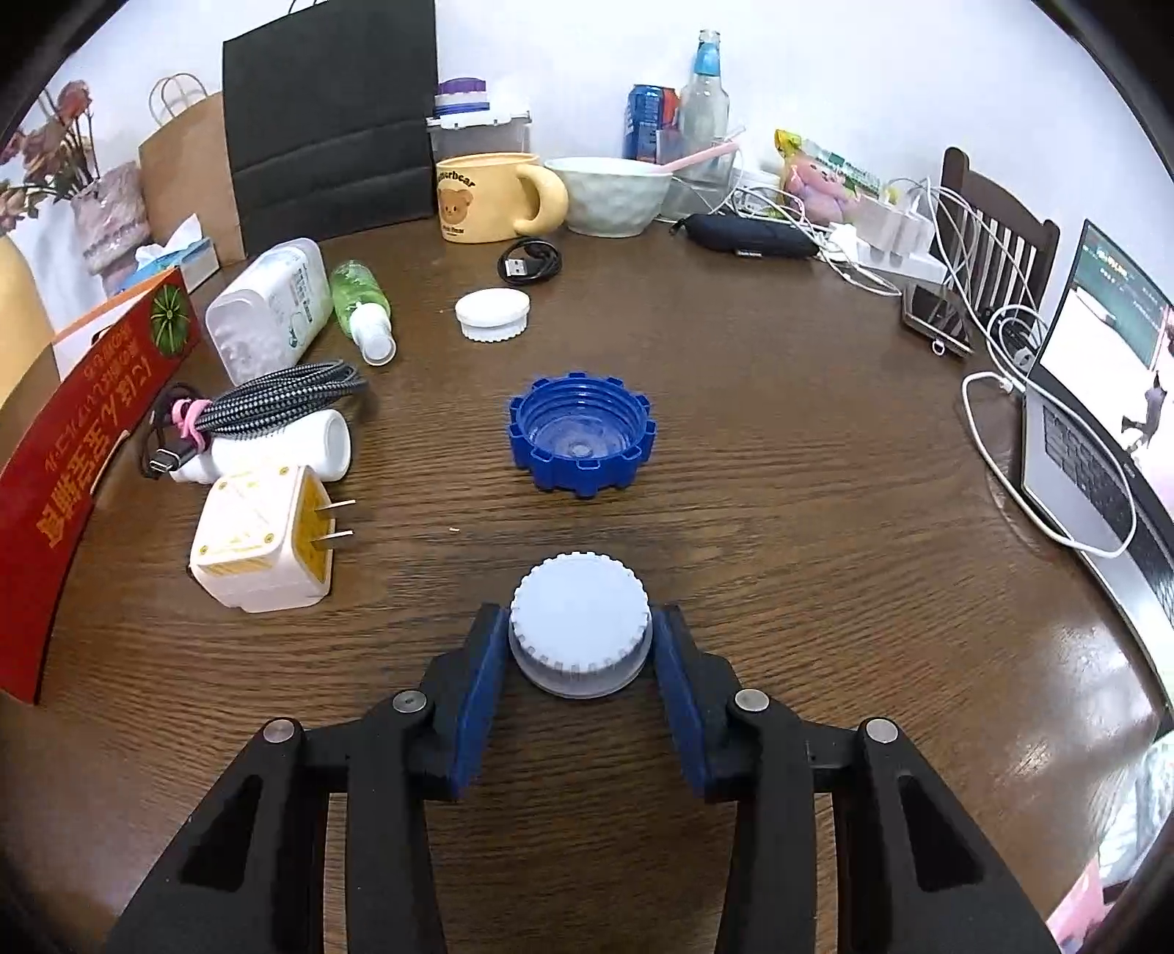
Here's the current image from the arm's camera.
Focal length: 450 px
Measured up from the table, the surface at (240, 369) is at 0.7 inches.
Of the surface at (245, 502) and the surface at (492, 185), the surface at (492, 185) is higher.
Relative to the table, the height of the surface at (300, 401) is 1.3 inches.
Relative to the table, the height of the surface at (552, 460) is 0.8 inches.
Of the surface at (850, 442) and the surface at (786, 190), the surface at (850, 442) is lower.
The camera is 4.9 inches above the table.
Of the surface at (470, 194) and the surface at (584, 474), the surface at (470, 194) is higher.
